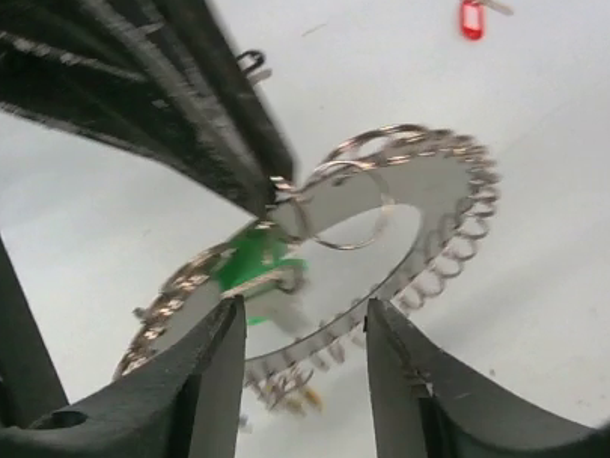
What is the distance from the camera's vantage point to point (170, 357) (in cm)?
10.3

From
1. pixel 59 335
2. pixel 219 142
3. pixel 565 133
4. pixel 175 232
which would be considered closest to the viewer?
pixel 219 142

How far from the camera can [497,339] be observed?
0.395 meters

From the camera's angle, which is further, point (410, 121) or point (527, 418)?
point (410, 121)

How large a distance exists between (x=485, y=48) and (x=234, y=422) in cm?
48.0

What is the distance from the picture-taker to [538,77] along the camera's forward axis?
0.508m

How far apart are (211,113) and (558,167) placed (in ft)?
1.324

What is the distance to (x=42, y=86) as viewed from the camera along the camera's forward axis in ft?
0.485

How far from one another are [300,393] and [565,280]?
0.205m

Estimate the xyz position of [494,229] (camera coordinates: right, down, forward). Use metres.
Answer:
(0.141, 0.001, 0.437)

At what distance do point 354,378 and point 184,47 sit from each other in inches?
11.84

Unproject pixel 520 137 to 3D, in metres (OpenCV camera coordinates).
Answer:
(0.175, -0.074, 0.477)

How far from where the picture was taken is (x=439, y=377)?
92 millimetres

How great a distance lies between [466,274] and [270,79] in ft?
0.773

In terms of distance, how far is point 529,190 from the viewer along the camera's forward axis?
17.83 inches

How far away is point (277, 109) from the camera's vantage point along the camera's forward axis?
0.494 m

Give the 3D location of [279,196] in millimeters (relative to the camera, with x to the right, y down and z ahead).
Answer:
(-6, -7, 134)

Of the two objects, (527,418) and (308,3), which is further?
(308,3)

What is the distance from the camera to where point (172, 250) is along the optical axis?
1.413 ft

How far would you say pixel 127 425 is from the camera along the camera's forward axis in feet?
0.239

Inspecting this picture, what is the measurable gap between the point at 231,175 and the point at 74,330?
0.316 m

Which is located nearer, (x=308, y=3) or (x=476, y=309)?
(x=476, y=309)

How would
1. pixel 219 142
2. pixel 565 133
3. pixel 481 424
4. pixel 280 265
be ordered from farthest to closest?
pixel 565 133 > pixel 280 265 > pixel 219 142 > pixel 481 424
